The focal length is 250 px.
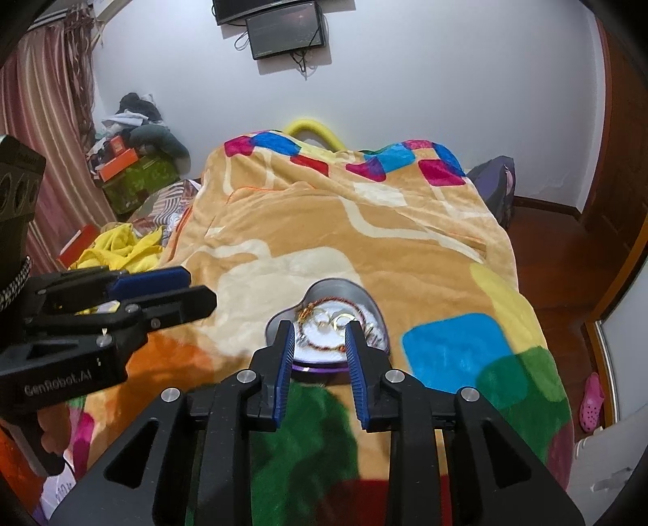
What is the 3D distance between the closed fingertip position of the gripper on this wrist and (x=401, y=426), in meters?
0.077

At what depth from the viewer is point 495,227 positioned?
1.362 ft

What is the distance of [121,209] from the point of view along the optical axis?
1372 mm

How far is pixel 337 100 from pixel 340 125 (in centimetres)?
15.1

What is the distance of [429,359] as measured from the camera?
7.24 inches

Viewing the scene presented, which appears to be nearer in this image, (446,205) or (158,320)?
(158,320)

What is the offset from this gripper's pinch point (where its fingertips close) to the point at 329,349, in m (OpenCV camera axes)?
(0.010, 0.028, 0.058)

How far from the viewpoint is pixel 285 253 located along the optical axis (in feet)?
1.030

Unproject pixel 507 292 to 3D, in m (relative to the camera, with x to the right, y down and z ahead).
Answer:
(0.220, 0.028, 0.223)

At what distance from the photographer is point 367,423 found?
65 mm

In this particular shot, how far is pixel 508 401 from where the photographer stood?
135 mm

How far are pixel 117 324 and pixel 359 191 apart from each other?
558 millimetres

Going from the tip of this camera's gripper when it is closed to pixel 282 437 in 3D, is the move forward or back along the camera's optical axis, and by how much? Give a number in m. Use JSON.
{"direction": "forward", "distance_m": 0.025}

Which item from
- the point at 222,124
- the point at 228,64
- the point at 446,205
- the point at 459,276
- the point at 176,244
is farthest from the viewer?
the point at 222,124

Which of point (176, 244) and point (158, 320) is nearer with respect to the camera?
point (158, 320)

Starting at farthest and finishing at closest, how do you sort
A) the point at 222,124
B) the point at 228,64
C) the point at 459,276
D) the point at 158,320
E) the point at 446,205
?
the point at 222,124
the point at 228,64
the point at 446,205
the point at 459,276
the point at 158,320

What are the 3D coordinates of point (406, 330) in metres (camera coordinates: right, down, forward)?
(0.084, 0.058, 0.214)

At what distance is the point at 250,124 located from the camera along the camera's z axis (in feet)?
4.326

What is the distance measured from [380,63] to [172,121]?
139.1 centimetres

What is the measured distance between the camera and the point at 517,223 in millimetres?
1156

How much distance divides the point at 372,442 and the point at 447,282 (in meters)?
0.179

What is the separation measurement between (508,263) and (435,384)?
1.178 feet

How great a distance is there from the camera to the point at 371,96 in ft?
3.562

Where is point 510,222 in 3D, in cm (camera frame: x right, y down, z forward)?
(110.5, -25.3, 107.8)

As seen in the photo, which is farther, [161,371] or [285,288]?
[285,288]

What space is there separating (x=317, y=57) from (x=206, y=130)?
0.858 meters

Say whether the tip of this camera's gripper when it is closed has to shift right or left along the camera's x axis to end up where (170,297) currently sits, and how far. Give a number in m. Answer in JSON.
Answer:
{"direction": "left", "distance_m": 0.071}
